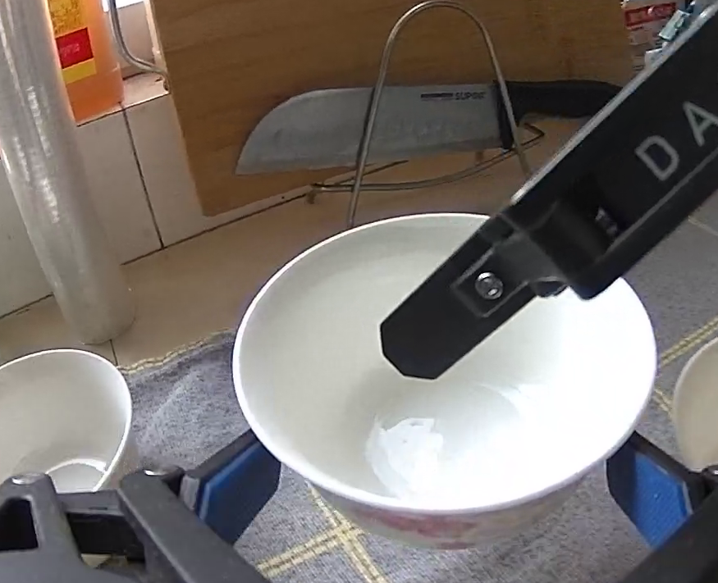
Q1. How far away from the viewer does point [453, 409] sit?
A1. 18 cm

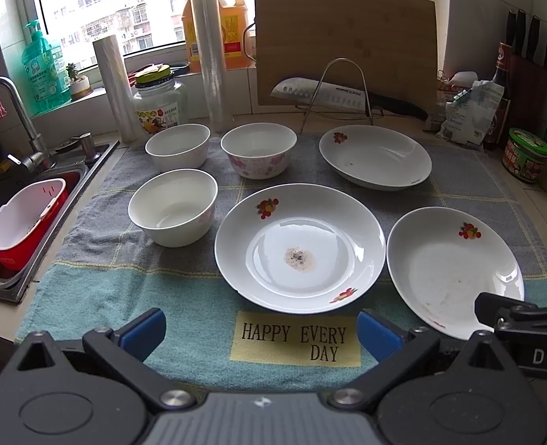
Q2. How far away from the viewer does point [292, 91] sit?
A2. 50 cm

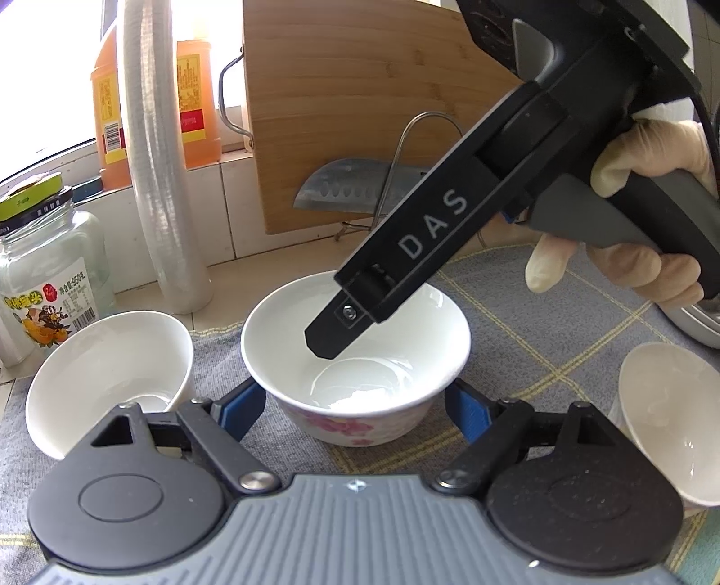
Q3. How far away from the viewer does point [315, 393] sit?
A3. 17 cm

